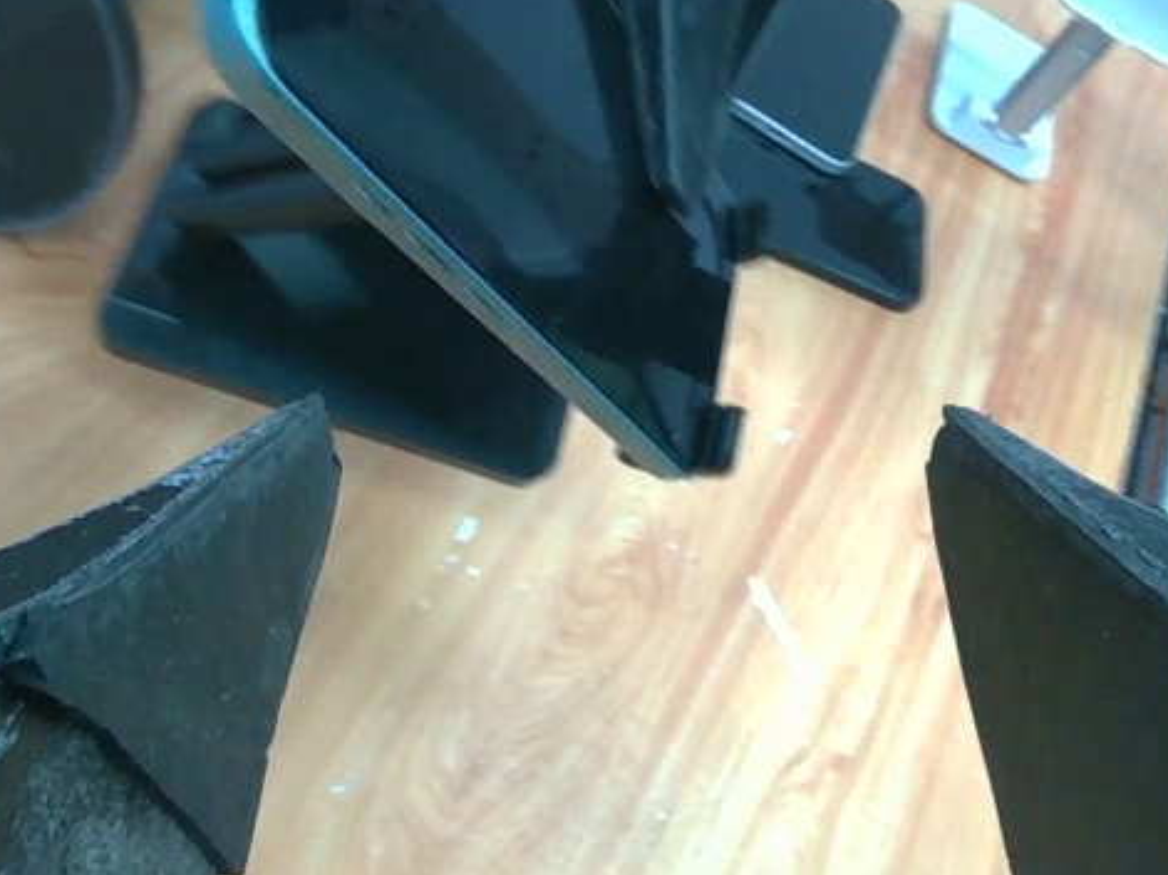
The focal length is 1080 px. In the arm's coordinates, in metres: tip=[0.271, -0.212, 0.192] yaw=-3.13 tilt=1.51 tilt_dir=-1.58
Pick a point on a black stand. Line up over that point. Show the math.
Black stand: pixel (276, 306)
Where the gripper would land: (401, 730)
Error right in the picture ~ -0.055 m
Error up in the picture ~ 0.077 m
Picture right, in the arm's axes = (cos(yaw), sin(yaw)) = (cos(-3.13), sin(-3.13)) = (-1.000, -0.012)
Picture up, in the arm's axes = (-sin(yaw), cos(yaw)) = (0.012, -1.000)
Move = error right * picture right + error up * picture up = -0.055 * (-1.000, -0.012) + 0.077 * (0.012, -1.000) = (0.056, -0.076) m
Goal = tip + move = (0.271, -0.212) + (0.056, -0.076) = (0.327, -0.288) m
Length of the move = sqrt(0.056**2 + (-0.076)**2) = 0.094 m
Lined up before moving (within 0.02 m)? 0.094 >= 0.02, so no
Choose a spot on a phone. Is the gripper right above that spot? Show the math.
Phone: pixel (415, 26)
Where the gripper would land: (401, 730)
Error right in the picture ~ -0.040 m
Error up in the picture ~ 0.047 m
Picture right, in the arm's axes = (cos(yaw), sin(yaw)) = (cos(-3.13), sin(-3.13)) = (-1.000, -0.012)
Picture up, in the arm's axes = (-sin(yaw), cos(yaw)) = (0.012, -1.000)
Move = error right * picture right + error up * picture up = -0.040 * (-1.000, -0.012) + 0.047 * (0.012, -1.000) = (0.041, -0.047) m
Goal = tip + move = (0.271, -0.212) + (0.041, -0.047) = (0.312, -0.259) m
Length of the move = sqrt(0.041**2 + (-0.047)**2) = 0.062 m
Lined up (within 0.02 m)? 0.062 >= 0.02, so no
